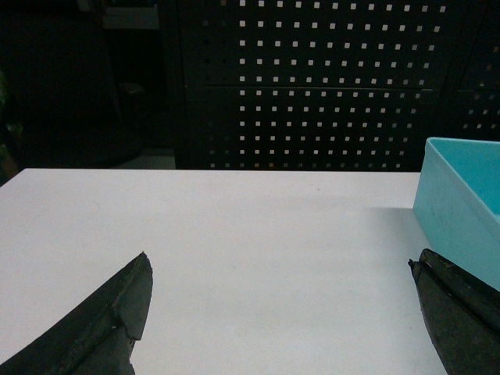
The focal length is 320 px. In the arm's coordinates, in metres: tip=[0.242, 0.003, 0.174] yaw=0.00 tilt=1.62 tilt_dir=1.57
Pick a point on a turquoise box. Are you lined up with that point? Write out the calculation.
Turquoise box: pixel (461, 203)
Where the gripper would land, going straight down: below the image
Offset right in the image ≈ 0.199 m
Offset up in the image ≈ 0.198 m
Image right, in the arm's axes = (cos(yaw), sin(yaw)) = (cos(0.00), sin(0.00)) = (1.000, 0.000)
Image up, in the arm's axes = (-sin(yaw), cos(yaw)) = (0.000, 1.000)
Move = offset right × image right + offset up × image up = 0.199 × (1.000, 0.000) + 0.198 × (0.000, 1.000) = (0.199, 0.198) m
New position = tip + move = (0.242, 0.003) + (0.199, 0.198) = (0.441, 0.201) m
Length of the move = √(0.199² + 0.198²) = 0.281 m
Lined up (within 0.02 m)? 0.281 ≥ 0.02, so no
